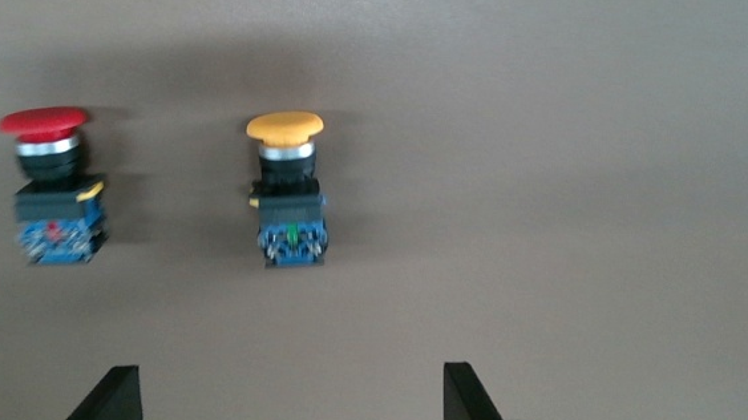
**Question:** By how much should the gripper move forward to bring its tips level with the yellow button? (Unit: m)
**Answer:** 0.106m more.

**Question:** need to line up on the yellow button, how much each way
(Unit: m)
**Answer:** 0.006m left and 0.076m up.

